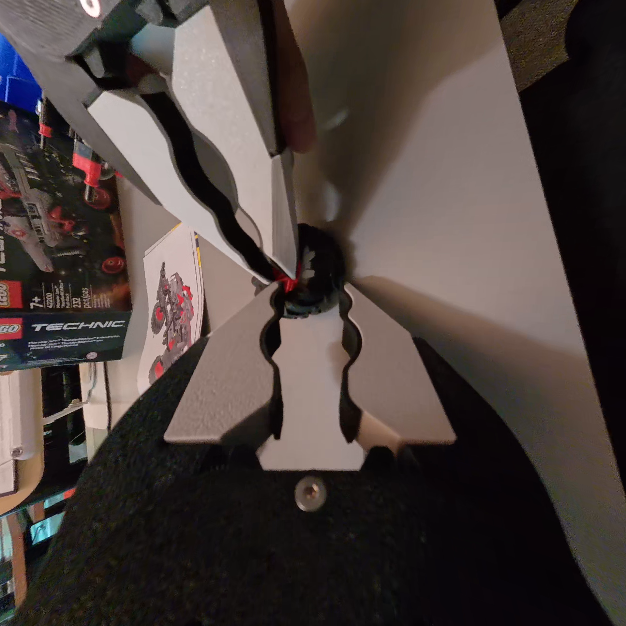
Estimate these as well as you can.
the camera and the point at x=308, y=357 more than 0.4 meters apart?
=> No.
Which is further into the scene, the point at x=401, y=357 or the point at x=218, y=177?
=> The point at x=218, y=177.
The point at x=57, y=602 or the point at x=437, y=338, farther from camera?
=> The point at x=437, y=338.
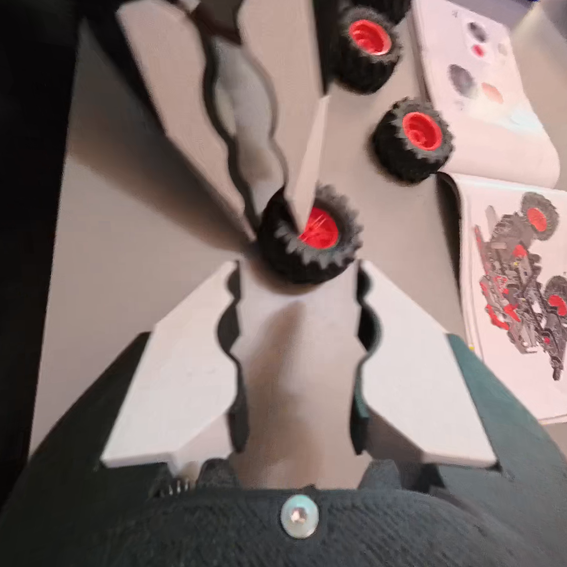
the camera and the point at x=489, y=161 more than 0.4 meters apart?
=> No.
Which is further into the scene, the point at x=195, y=216 or the point at x=84, y=294?
=> The point at x=195, y=216.
The point at x=62, y=277 or the point at x=268, y=106, farther from camera?
=> The point at x=268, y=106.
